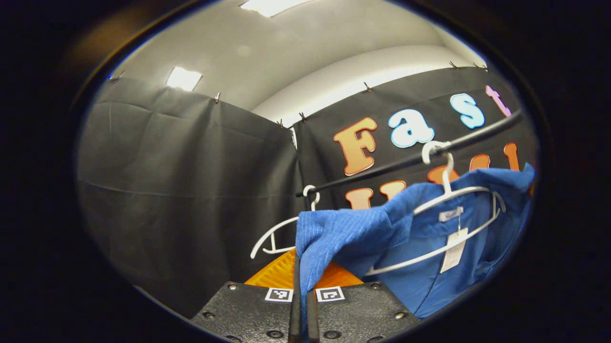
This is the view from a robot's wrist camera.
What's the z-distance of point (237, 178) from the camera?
That's 0.697m.
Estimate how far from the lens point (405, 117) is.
It's about 0.659m away.
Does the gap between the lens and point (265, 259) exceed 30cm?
Yes.
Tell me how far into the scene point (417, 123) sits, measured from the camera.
0.609m from the camera.
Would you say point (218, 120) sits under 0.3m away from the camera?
No.
